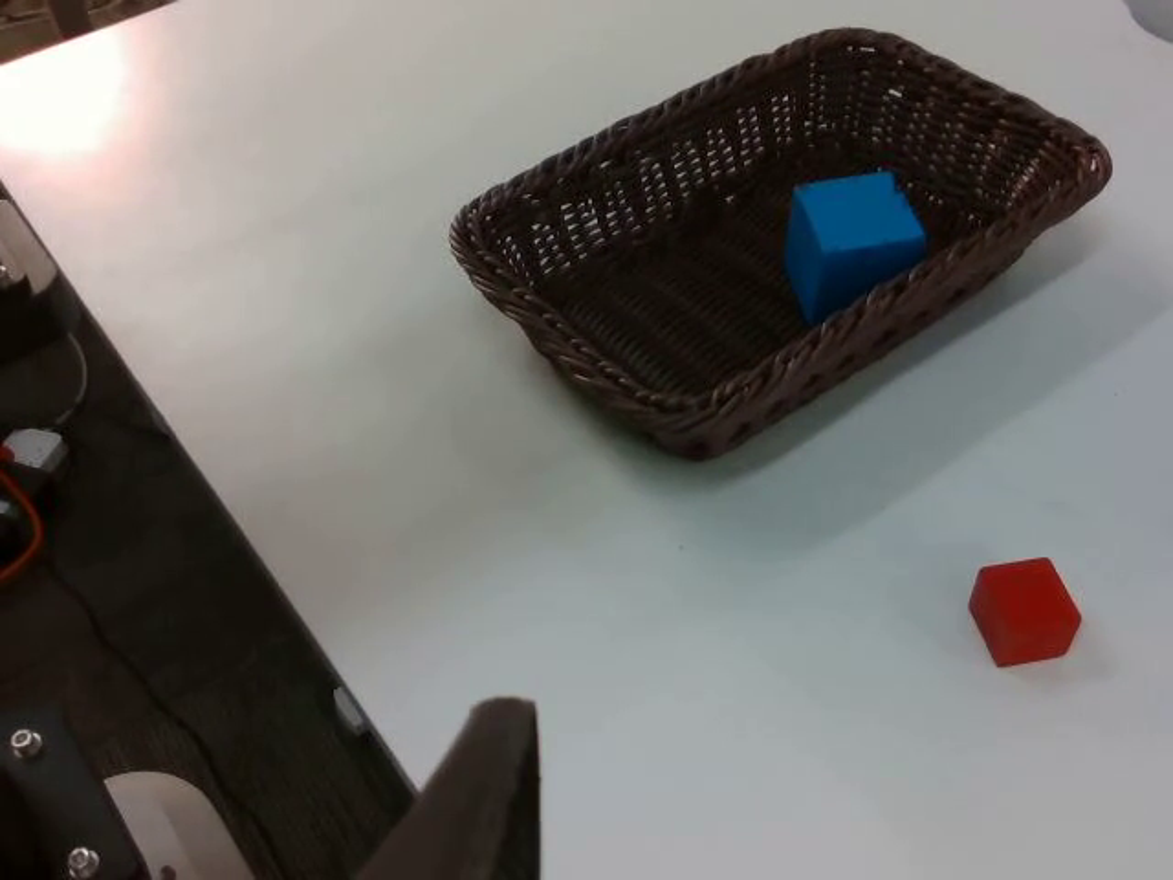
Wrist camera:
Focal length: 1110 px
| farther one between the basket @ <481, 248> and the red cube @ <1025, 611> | basket |
